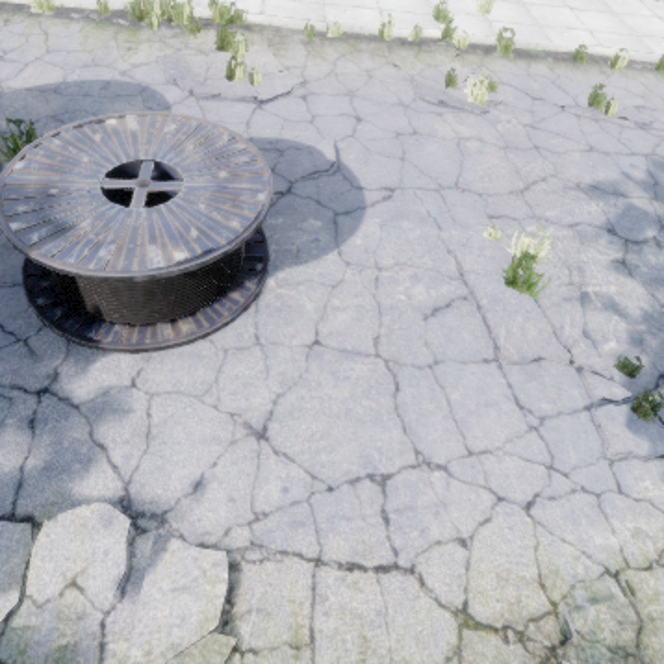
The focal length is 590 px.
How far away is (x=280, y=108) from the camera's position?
7244mm

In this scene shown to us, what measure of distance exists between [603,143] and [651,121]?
1.09 meters

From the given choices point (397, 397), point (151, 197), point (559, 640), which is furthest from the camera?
point (151, 197)

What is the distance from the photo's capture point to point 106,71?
7.35 m

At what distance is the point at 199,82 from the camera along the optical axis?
741 centimetres

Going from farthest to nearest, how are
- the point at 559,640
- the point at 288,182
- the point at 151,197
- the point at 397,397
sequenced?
the point at 288,182 > the point at 151,197 > the point at 397,397 > the point at 559,640

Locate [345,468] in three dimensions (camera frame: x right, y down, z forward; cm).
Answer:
(12, 92, 448)

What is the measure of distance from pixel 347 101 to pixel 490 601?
5.95m

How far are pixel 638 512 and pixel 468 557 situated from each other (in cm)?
137

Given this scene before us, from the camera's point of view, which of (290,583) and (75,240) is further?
(75,240)

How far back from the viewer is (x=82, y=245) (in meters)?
4.33

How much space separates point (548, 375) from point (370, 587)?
2.28m

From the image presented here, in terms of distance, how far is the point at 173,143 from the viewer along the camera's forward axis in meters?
5.16

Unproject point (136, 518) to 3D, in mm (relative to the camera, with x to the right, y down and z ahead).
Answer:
(-1226, 1132, 4169)

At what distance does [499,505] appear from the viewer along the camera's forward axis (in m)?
4.42

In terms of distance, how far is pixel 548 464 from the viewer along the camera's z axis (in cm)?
463

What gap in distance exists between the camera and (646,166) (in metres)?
7.31

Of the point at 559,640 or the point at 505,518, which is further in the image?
the point at 505,518

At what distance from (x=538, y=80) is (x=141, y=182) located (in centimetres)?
657

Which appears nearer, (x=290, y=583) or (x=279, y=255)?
(x=290, y=583)

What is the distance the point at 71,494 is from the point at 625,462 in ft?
13.1

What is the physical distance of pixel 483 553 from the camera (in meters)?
4.21

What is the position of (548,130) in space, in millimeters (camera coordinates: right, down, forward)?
(2976, -2774, 7599)
